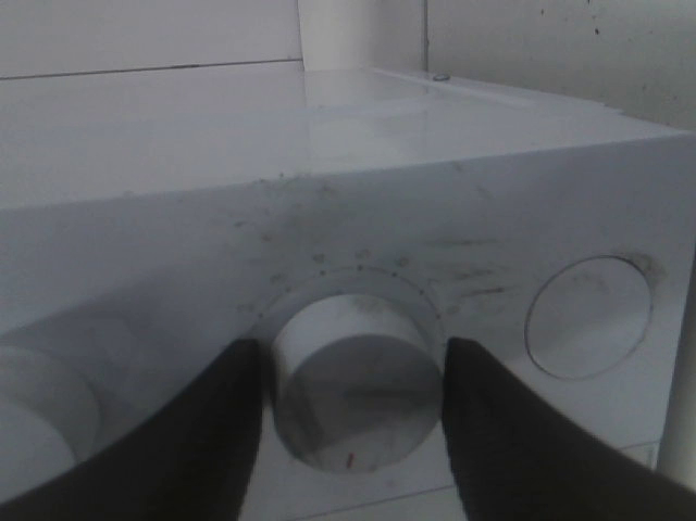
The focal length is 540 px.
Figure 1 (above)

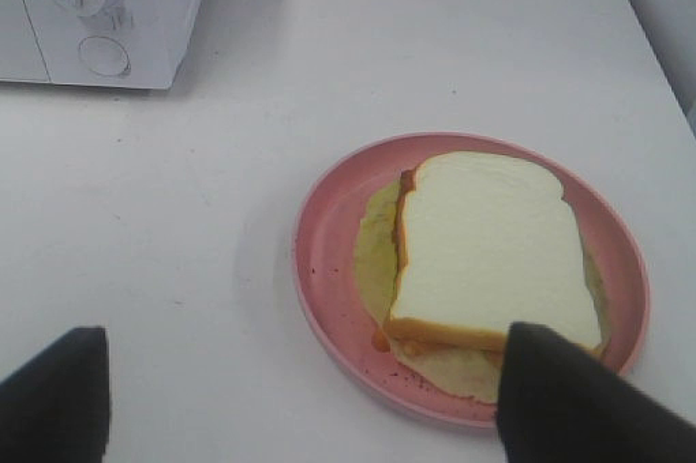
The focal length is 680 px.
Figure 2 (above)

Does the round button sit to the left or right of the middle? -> Left
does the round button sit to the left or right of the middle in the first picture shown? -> Right
